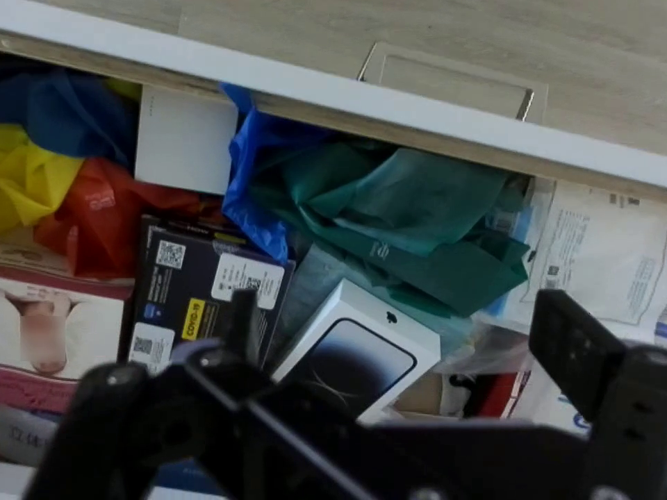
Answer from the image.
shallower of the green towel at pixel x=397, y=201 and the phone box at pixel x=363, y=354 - the green towel
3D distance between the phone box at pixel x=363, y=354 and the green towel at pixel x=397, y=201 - 139 millimetres
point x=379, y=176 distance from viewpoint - 355 millimetres
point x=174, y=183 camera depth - 394 millimetres
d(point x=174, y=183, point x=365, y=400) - 249 millimetres
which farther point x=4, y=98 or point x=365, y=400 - point x=365, y=400
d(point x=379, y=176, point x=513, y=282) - 141 millimetres
